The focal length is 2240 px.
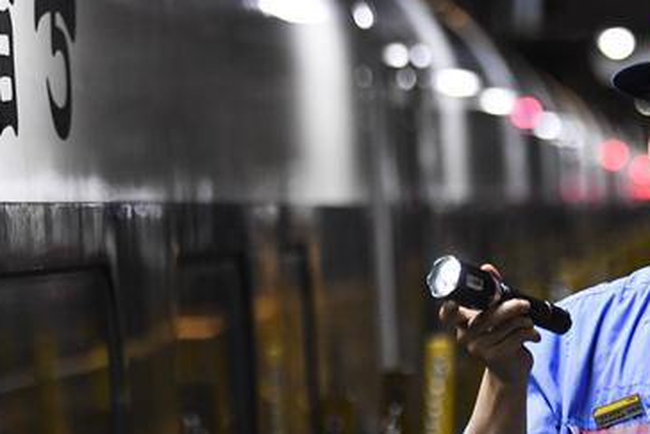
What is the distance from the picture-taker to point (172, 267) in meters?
4.33

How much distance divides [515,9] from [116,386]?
52.6 feet

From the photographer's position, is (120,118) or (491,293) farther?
(120,118)

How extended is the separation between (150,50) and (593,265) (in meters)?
10.7

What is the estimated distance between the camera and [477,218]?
1063cm

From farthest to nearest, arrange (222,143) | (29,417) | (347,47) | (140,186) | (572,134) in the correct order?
(572,134)
(347,47)
(222,143)
(140,186)
(29,417)

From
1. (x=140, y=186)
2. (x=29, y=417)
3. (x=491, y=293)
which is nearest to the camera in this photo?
(x=491, y=293)

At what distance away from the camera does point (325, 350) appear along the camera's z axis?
658cm

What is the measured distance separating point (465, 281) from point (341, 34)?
4110 millimetres

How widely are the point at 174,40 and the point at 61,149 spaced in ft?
2.84

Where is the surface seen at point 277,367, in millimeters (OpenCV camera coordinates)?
(-121, 385, 5729)

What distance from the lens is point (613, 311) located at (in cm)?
293

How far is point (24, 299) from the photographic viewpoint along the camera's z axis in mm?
3370

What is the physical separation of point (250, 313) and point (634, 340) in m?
2.51

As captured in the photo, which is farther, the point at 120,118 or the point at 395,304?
the point at 395,304

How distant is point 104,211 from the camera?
378 centimetres

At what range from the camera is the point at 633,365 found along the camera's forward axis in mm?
2860

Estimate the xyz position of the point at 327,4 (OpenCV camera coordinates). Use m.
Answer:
(0.01, -0.61, 6.45)

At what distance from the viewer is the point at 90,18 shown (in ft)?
12.2

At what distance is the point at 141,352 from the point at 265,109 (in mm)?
1362

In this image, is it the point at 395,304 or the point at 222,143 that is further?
the point at 395,304

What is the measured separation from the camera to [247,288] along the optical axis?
17.2 feet

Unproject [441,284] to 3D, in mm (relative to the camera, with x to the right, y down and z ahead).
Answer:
(134, 78, 2573)
